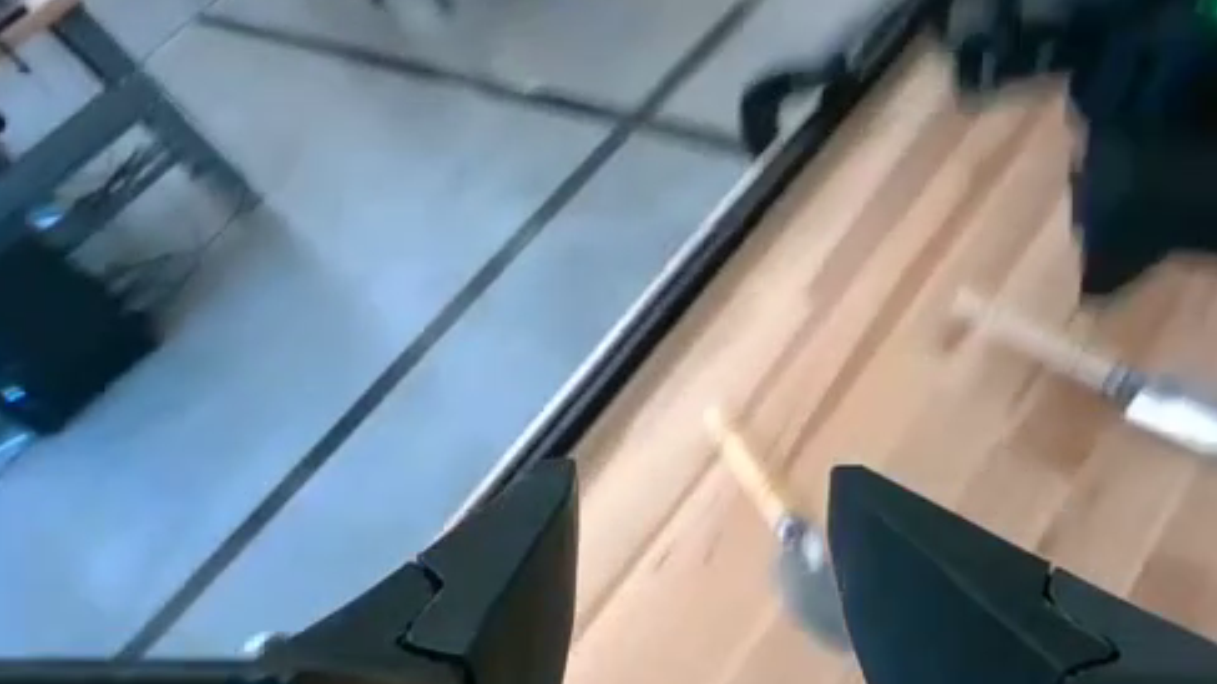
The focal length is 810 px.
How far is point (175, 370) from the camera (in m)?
2.555
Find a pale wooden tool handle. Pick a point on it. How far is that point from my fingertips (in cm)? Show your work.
Where the fingertips would meet: pixel (704, 510), depth ≈ 11.0 cm
Pale wooden tool handle: pixel (1048, 348), depth ≈ 46.5 cm
Forward = object depth - fingertip depth = 46.5 - 11.0 = 35.5 cm
Right of the fingertips ≈ 23.3 cm
Down from the fingertips ≈ -3.1 cm
Total distance = √(forward² + right² + down²) = √(35.5² + 23.3² + (-3.1)²) = 42.6 cm
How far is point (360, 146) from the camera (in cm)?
295.9
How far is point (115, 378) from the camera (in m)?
2.650
